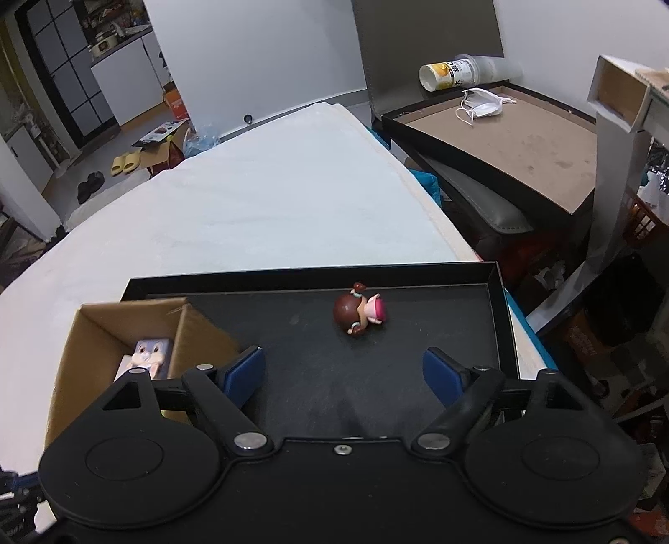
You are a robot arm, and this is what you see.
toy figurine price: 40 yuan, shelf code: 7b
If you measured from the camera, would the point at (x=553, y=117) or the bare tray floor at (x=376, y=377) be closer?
the bare tray floor at (x=376, y=377)
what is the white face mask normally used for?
it's worn over the nose and mouth to help block germs and dust.
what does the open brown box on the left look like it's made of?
cardboard
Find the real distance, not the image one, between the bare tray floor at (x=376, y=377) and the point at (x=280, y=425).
92 millimetres
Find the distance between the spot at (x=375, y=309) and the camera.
258 millimetres
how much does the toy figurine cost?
40 yuan
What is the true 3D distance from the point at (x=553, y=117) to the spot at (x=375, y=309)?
629 millimetres
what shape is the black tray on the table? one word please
rectangular
